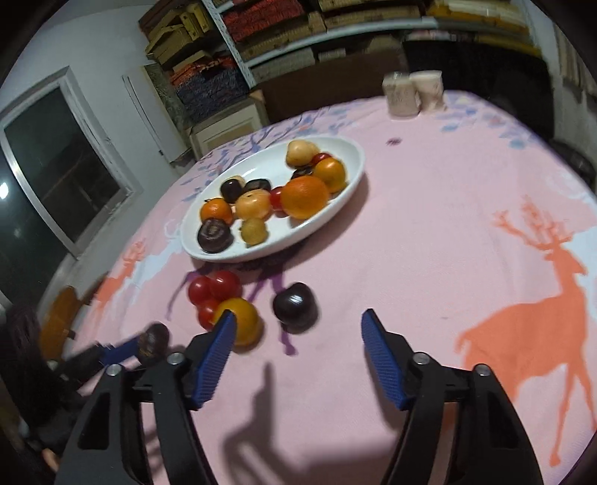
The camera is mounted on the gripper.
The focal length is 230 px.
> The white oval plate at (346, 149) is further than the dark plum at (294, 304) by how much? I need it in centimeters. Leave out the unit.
11.8
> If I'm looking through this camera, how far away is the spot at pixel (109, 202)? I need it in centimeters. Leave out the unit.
104.6
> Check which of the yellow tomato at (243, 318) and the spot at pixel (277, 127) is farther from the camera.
spot at pixel (277, 127)
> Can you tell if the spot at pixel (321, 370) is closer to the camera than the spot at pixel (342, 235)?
Yes.
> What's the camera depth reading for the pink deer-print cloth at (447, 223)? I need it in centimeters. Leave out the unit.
17.6
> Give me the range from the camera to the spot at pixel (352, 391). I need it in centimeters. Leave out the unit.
12.2
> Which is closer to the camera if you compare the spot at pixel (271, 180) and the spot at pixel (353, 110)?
spot at pixel (271, 180)
